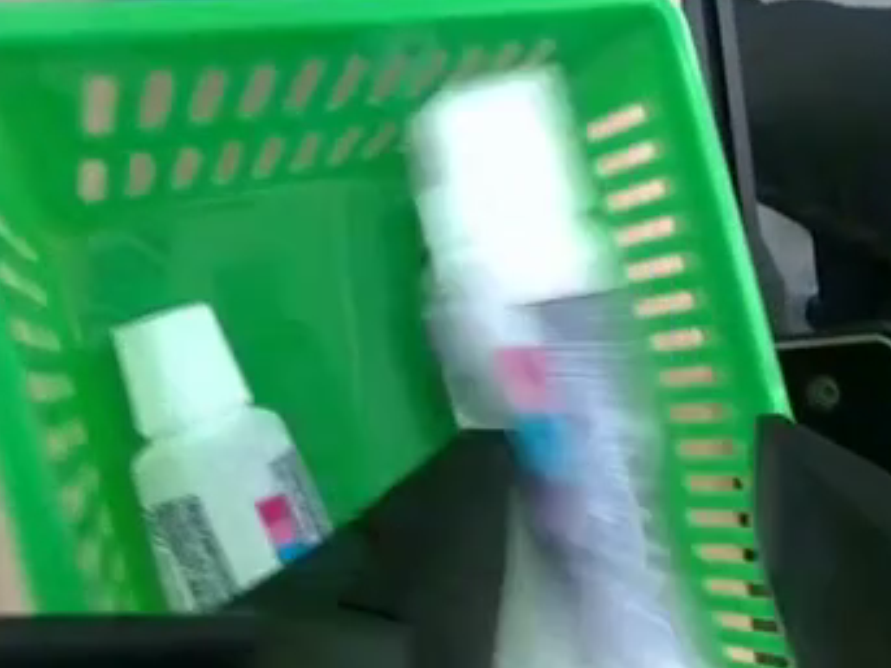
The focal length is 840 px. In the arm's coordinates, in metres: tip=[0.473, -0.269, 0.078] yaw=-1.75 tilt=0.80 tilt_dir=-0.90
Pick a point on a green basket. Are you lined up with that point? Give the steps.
Green basket: pixel (1, 315)
Spot straight below the gripper: (408, 458)
Gap right in the picture ≈ -0.070 m
Gap up in the picture ≈ 0.012 m
Picture right, in the arm's axes = (cos(yaw), sin(yaw)) = (cos(-1.75), sin(-1.75)) = (-0.178, -0.984)
Picture up, in the arm's axes = (-sin(yaw), cos(yaw)) = (0.984, -0.178)
Move = gap right × picture right + gap up × picture up = -0.070 × (-0.178, -0.984) + 0.012 × (0.984, -0.178) = (0.024, 0.067) m
New position = tip + move = (0.473, -0.269) + (0.024, 0.067) = (0.497, -0.202) m
Length of the move = √(0.024² + 0.067²) = 0.071 m
Lined up (within 0.02 m)? 0.071 ≥ 0.02, so no
